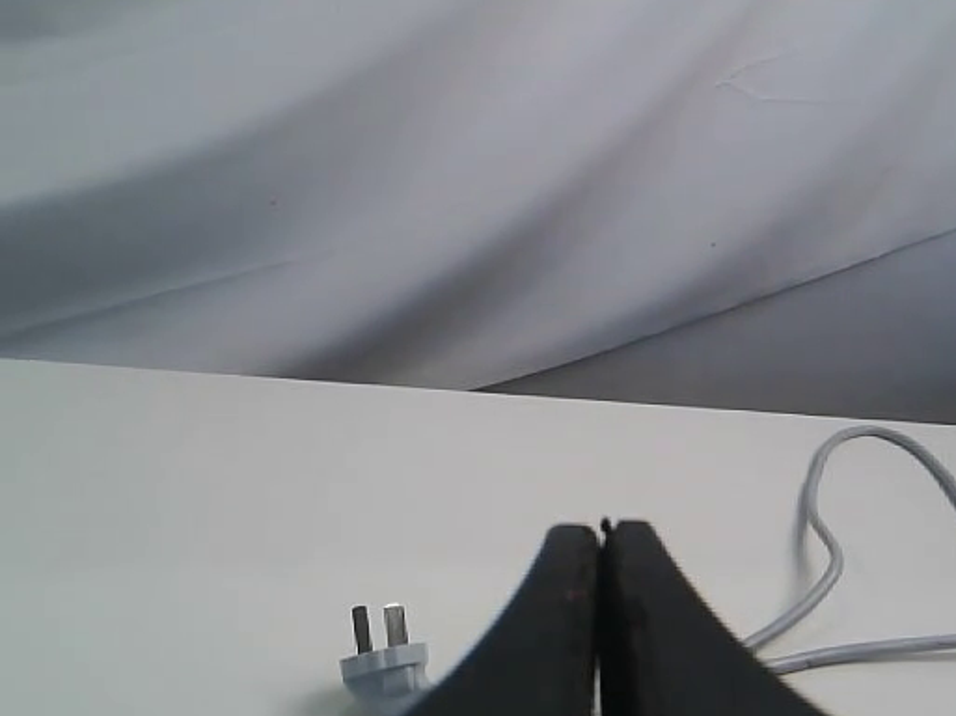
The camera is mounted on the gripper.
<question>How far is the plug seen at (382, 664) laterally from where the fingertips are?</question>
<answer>left by 8.9cm</answer>
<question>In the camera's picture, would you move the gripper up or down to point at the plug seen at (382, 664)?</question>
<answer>down</answer>
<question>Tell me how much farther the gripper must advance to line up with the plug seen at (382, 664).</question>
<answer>21.6cm</answer>
